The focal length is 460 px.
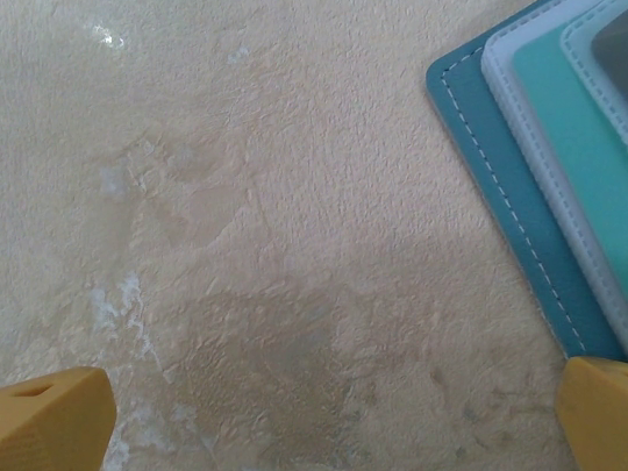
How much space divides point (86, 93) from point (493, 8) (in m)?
0.102

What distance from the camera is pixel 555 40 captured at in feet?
0.284

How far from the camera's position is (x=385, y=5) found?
0.102 metres

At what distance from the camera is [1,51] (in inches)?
4.81

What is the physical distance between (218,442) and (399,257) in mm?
60

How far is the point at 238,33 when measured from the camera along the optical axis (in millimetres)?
109

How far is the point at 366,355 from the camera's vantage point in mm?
102

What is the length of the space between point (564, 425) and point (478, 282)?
0.111 feet

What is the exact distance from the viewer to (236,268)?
10.8 centimetres

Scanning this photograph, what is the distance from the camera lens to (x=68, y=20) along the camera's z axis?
0.119 m

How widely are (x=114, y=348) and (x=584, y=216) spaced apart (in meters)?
0.110

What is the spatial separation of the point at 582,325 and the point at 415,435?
0.138ft

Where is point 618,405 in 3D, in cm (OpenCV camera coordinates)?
(5.1, 2.8, 7.5)

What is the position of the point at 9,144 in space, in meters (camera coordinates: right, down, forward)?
(-0.081, -0.024, 0.121)

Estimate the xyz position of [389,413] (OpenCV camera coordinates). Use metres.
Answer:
(0.017, 0.039, 0.101)

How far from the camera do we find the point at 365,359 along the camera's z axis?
102mm

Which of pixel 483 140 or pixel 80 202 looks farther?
pixel 80 202

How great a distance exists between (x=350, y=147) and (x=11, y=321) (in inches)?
3.86

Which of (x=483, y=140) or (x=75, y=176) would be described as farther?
(x=75, y=176)

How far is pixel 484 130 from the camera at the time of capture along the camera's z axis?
9.5 cm
